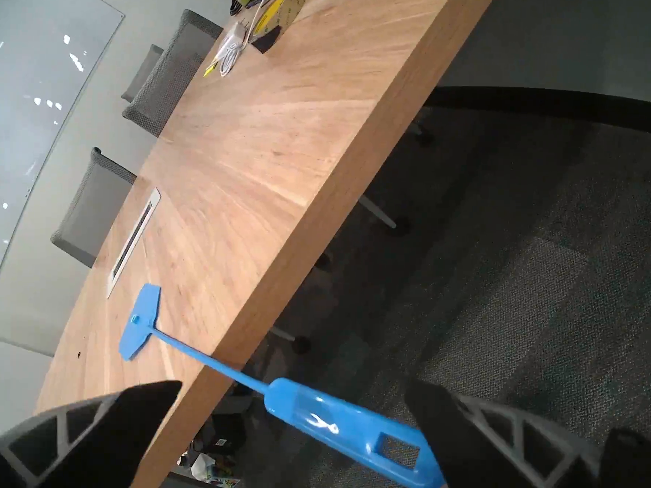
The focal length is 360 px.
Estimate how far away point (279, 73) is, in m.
0.431
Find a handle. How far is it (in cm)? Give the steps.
Pixel: (349, 427)
Opposite edges: (346, 454), (369, 410)
Size in the image = sqrt((369 - 346)^2 + (454 - 410)^2) = 50 px
Real size ≈ 2.2 cm
Depth = focal length * real size / size in the image = 360 * 2.2 / 50 = 15.8 cm
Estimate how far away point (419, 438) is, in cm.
13.0
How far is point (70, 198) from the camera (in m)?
2.641
